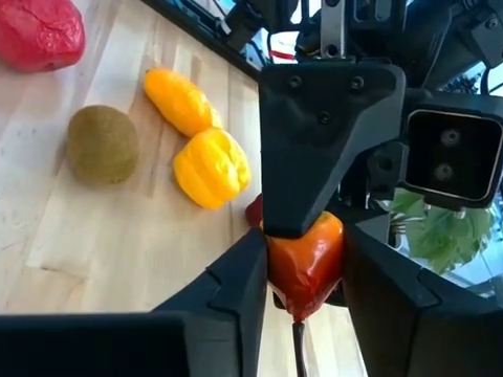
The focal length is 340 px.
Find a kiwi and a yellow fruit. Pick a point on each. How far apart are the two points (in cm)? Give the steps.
Kiwi: pixel (102, 150), depth ≈ 28.6 cm
Yellow fruit: pixel (176, 95), depth ≈ 39.3 cm
Offset across the image ≈ 8.0 cm
Depth offset = 39.3 − 28.6 = 10.7 cm
Total distance = √(offset across the image² + depth offset²) = √(8.0² + 10.7²) = 13.4 cm
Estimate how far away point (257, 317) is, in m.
0.084
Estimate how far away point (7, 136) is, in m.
0.276
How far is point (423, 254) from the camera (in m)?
0.413
